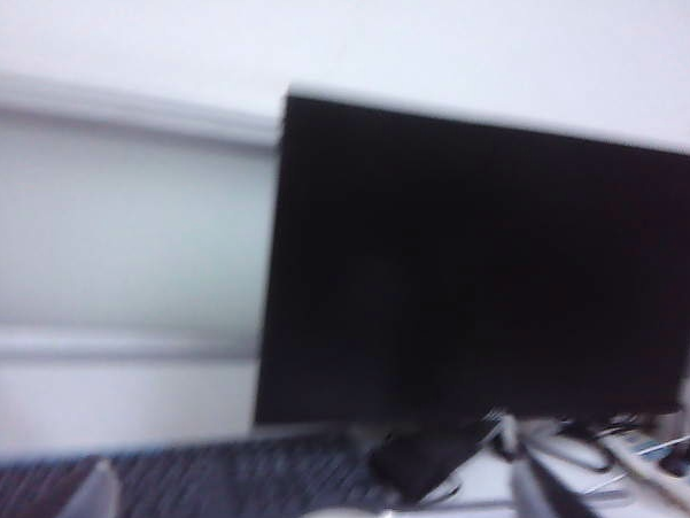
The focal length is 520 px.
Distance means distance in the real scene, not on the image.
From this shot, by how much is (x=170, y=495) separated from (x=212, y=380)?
0.621 feet

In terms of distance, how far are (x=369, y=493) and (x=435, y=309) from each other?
19.7cm

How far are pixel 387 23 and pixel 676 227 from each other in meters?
0.425

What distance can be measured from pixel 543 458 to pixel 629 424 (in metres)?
0.252

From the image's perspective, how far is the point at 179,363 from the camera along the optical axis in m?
0.655

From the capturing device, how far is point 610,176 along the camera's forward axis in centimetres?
56.1

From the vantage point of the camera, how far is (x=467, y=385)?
0.567 metres

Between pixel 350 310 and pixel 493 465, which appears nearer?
pixel 350 310

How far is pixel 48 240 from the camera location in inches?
23.86

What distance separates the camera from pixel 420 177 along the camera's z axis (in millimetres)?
507

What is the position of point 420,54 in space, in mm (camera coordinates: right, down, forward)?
(99, -267, 679)

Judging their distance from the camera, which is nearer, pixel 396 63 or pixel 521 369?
pixel 521 369

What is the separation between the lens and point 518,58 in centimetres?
72.0

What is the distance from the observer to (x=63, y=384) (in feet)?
2.025

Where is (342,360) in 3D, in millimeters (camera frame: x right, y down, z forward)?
(-2, 101, 522)

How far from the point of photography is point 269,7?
0.618 m

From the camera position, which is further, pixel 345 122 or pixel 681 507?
pixel 681 507

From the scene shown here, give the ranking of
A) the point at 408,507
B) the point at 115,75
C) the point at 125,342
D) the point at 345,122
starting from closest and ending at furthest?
the point at 345,122
the point at 408,507
the point at 115,75
the point at 125,342

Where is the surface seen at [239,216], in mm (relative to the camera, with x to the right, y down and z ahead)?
(-134, -54, 662)

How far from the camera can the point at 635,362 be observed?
0.621 metres

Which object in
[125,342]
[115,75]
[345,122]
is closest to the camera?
[345,122]

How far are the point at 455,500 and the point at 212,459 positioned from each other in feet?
0.869

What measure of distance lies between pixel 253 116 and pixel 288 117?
0.589 feet
